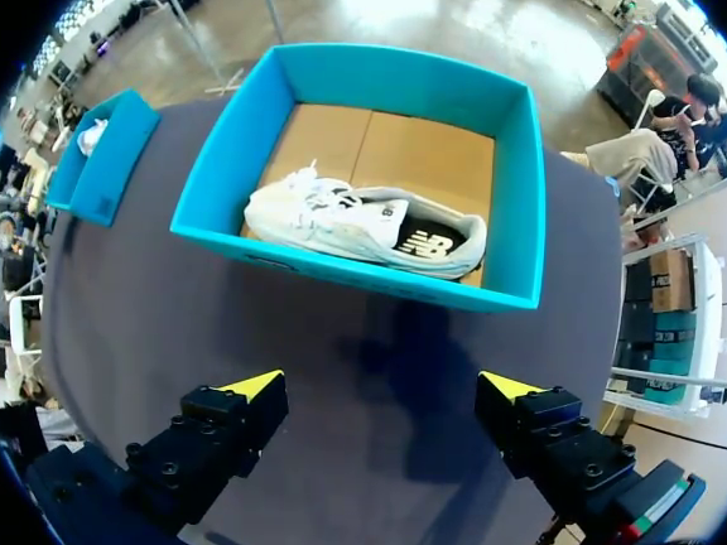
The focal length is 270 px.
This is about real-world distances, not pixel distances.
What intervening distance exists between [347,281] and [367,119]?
0.904 feet

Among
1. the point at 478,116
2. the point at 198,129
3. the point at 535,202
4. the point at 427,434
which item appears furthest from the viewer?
the point at 198,129

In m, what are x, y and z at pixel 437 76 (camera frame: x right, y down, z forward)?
(0.095, -0.272, 0.283)

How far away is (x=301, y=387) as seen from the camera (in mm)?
330

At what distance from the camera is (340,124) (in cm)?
38.5

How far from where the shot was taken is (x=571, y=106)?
4.285ft

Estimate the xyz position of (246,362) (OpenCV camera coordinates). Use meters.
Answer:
(-0.169, 0.127, 0.339)

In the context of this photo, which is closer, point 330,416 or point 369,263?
point 369,263

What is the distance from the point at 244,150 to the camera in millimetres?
316

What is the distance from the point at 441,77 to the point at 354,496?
2.036 feet

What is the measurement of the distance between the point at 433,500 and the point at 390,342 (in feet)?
0.899

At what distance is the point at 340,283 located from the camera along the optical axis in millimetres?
336

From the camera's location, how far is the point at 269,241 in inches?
12.06

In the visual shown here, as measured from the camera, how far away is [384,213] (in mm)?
253

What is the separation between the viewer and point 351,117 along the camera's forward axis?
386 millimetres

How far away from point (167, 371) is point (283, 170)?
0.388 meters

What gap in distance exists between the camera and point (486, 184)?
1.175 feet

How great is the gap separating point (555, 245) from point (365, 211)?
0.318m

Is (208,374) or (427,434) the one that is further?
(208,374)

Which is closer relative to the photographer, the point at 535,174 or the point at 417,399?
the point at 535,174

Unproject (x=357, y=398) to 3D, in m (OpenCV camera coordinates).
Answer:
(-0.009, 0.166, 0.325)

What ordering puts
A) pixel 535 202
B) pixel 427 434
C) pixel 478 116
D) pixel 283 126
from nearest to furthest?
1. pixel 535 202
2. pixel 427 434
3. pixel 478 116
4. pixel 283 126

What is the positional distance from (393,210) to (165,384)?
460 mm
